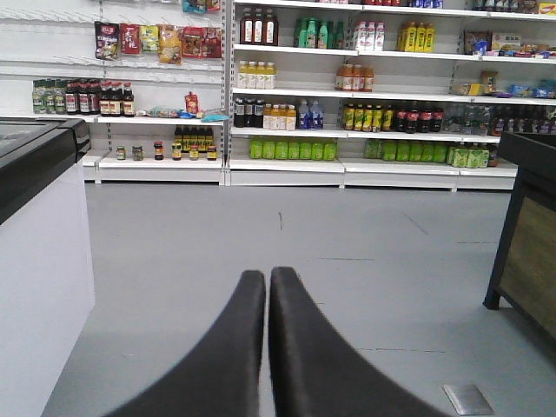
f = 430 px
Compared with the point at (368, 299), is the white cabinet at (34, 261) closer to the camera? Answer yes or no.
yes
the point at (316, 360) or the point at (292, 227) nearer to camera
the point at (316, 360)
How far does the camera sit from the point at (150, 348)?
1.46 metres
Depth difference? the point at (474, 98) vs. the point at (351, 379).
3.11 metres
